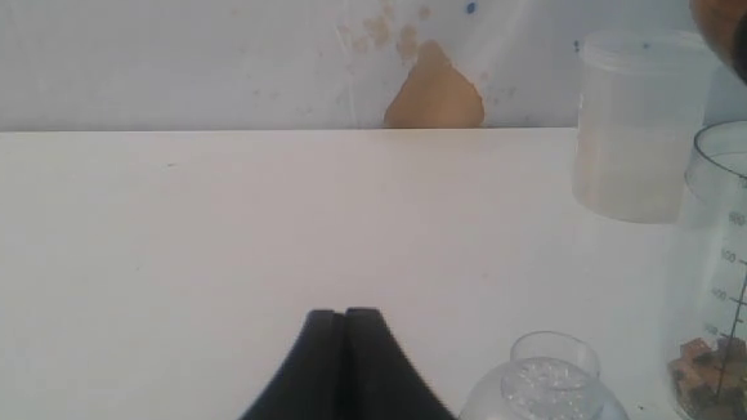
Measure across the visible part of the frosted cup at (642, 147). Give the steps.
Actual span ≈ 15.3 cm
Edges: (639, 222), (649, 31)
Span in the image = sqrt((649 - 639)^2 + (222 - 31)^2) = 191 px
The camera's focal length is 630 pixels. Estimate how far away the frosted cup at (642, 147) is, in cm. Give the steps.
Depth = focal length * actual span / span in the image = 630 * 15.3 / 191 = 50.5 cm
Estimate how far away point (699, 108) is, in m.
0.48
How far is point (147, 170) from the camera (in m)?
0.64
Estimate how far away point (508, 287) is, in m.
0.45
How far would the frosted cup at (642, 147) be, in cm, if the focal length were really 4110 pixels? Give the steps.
Depth = focal length * actual span / span in the image = 4110 * 15.3 / 191 = 329.2 cm
